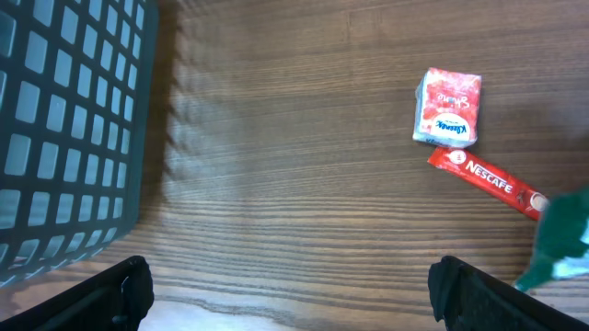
Left or right of the claw is the packet at <448, 90>?
right
How far off is the packet at <448, 90> from whoever took this picture?
about 30.1 cm
